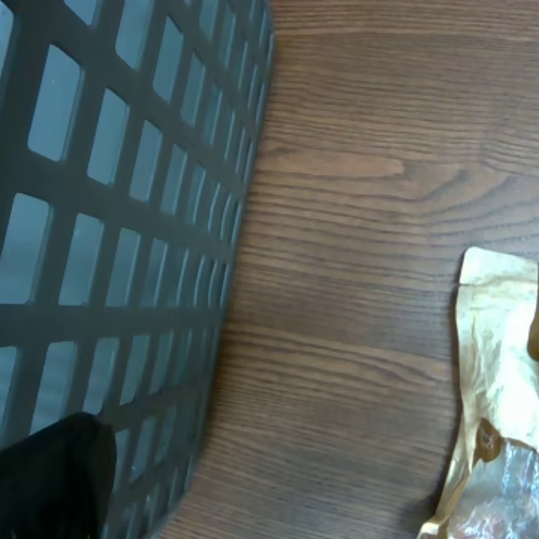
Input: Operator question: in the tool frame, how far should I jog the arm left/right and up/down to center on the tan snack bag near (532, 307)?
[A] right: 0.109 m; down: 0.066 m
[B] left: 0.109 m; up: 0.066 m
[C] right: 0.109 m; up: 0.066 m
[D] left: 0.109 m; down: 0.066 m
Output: A
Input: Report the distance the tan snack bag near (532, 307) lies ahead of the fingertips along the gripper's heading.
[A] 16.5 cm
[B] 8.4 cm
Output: A
